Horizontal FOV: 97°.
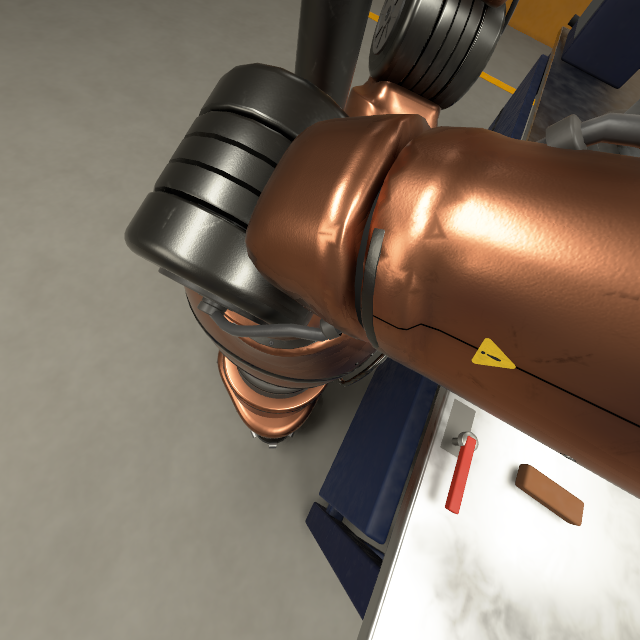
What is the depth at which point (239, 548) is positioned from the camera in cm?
114.9

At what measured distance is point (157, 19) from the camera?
249.6 cm

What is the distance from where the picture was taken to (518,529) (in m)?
0.550

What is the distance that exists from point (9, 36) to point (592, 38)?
12.362ft

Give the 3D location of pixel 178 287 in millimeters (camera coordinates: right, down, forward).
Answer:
(-772, -177, 1543)

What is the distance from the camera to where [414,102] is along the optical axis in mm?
341

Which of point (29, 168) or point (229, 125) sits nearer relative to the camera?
point (229, 125)

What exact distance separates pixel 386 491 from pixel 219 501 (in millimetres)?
900

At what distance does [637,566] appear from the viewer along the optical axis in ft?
1.855

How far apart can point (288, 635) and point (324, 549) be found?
0.549 m

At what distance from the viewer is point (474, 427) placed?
2.022 ft

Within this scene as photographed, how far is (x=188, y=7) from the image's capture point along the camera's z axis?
2.668 metres

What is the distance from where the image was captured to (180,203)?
12.0 cm

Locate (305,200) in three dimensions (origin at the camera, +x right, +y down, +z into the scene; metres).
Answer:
(-0.005, -0.039, 0.092)

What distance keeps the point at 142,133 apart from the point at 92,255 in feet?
3.335

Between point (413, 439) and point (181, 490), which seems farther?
point (181, 490)

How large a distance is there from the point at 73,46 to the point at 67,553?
10.765 feet

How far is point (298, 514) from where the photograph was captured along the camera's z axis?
1234mm

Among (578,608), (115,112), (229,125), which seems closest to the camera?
(229,125)

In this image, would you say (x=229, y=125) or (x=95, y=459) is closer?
(x=229, y=125)

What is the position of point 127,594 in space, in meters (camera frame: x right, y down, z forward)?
(-0.705, 1.005, 1.035)

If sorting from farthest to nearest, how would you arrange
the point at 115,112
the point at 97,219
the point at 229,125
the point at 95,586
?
the point at 115,112, the point at 97,219, the point at 95,586, the point at 229,125

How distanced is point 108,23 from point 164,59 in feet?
1.965
